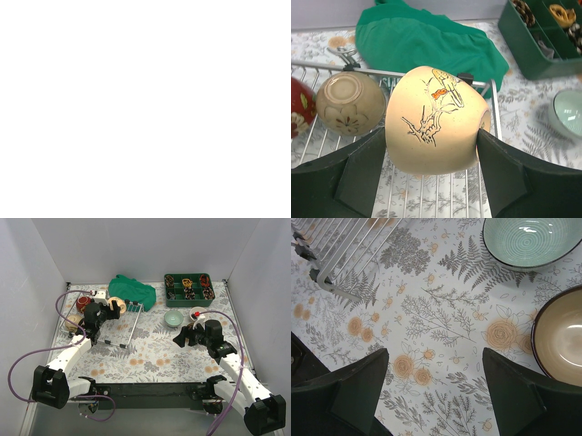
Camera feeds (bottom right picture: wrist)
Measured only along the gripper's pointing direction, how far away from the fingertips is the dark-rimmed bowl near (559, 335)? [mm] Roughly 53 mm ahead of the tips.
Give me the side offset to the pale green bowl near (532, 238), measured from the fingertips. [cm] Close to 13.1 cm to the right.
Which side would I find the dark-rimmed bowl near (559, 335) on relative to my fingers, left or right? The dark-rimmed bowl near (559, 335)? right.
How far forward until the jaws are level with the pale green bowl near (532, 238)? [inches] About 6.7 in.
